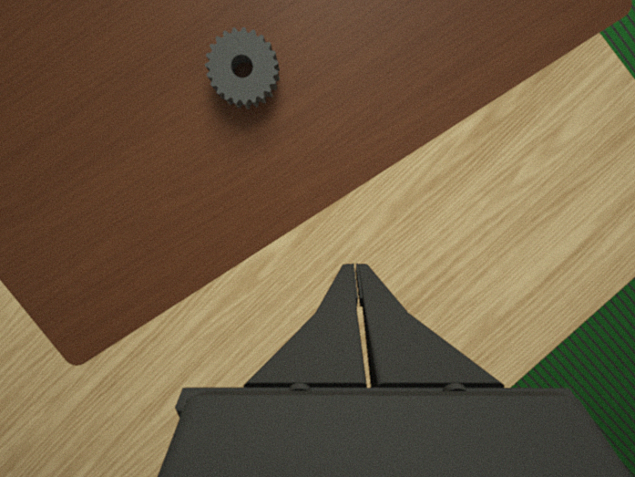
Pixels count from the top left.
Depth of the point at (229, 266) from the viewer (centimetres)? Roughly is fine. 22
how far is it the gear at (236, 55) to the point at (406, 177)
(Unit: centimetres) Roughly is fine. 13
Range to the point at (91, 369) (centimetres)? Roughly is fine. 23
